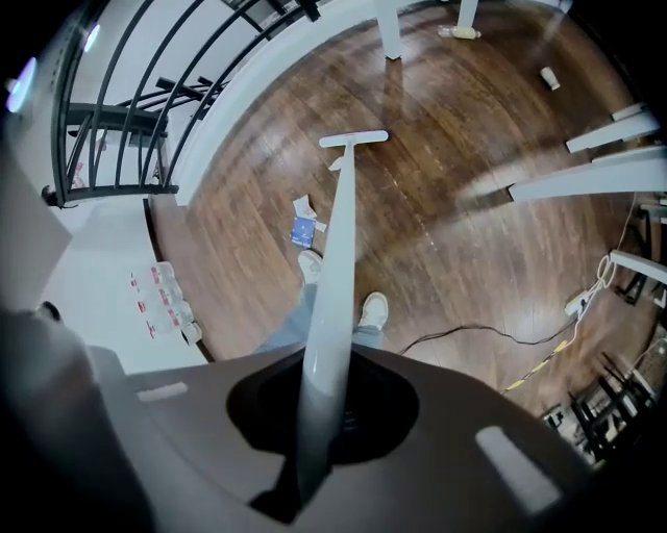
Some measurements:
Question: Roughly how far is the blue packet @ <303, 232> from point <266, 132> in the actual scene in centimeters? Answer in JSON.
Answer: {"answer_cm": 55.5}

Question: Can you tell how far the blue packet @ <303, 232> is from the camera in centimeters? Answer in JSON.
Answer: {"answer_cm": 67.1}

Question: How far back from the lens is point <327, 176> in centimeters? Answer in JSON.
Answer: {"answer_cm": 57.6}

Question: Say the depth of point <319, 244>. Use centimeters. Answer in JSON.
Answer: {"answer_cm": 66.0}

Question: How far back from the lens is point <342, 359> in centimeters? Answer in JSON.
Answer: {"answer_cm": 7.9}

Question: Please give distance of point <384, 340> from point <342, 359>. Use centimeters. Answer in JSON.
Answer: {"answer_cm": 69.8}

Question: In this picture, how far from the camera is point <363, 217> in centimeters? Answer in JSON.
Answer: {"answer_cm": 56.8}

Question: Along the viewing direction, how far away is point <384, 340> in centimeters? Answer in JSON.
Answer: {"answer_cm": 65.9}

